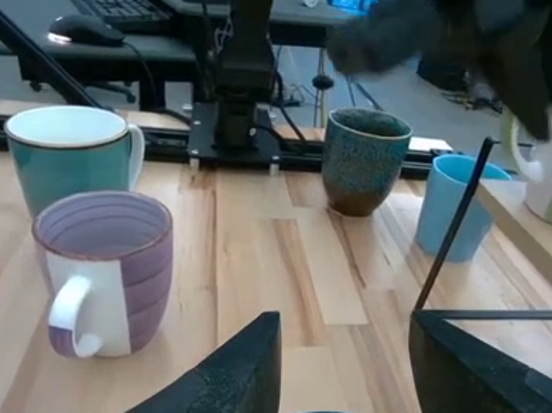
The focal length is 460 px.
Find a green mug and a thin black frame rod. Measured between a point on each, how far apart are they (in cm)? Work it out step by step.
Green mug: pixel (76, 145), depth ≈ 35.5 cm
Thin black frame rod: pixel (487, 145), depth ≈ 33.7 cm
Difference in the image plane ≈ 31.2 cm
Depth difference = 35.5 - 33.7 = 1.8 cm
Straight-line distance = sqrt(difference in the image plane^2 + depth difference^2) = sqrt(31.2^2 + 1.8^2) = 31.3 cm
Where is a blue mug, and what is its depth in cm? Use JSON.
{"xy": [453, 167], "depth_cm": 52.4}
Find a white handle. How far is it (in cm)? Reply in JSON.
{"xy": [76, 288], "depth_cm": 27.3}
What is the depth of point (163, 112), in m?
0.74
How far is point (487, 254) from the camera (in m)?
0.55
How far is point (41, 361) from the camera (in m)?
0.33
